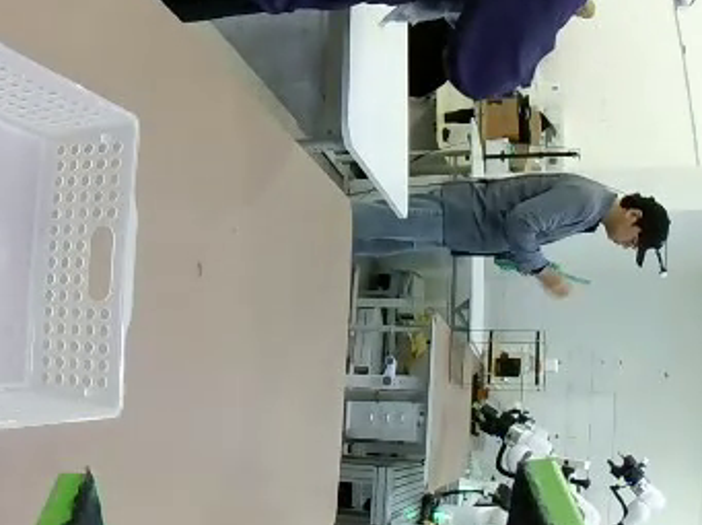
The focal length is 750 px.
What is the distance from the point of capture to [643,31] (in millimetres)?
3964

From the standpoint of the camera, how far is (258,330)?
3.930 ft

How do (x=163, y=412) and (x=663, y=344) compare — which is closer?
(x=163, y=412)

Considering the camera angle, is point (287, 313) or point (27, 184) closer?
point (27, 184)

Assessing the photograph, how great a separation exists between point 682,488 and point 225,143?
187.04 inches

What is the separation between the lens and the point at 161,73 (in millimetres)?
867

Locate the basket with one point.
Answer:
[95, 264]

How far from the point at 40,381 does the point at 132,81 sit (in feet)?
1.219

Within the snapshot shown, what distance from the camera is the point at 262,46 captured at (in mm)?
2240

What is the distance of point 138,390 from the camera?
779mm

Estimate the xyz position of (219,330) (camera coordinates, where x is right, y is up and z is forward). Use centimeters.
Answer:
(-18.4, -9.6, 103.5)

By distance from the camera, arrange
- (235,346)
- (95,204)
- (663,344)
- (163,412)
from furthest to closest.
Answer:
(663,344) > (235,346) > (163,412) > (95,204)

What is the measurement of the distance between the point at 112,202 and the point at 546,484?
0.478m

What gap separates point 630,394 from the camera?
4.831 metres

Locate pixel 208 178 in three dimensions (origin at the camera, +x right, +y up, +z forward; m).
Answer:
(-0.194, 0.116, 1.006)

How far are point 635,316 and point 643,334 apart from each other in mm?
141

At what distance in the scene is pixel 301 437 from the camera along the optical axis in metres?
1.451

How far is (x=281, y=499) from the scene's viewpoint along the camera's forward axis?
129.7 cm
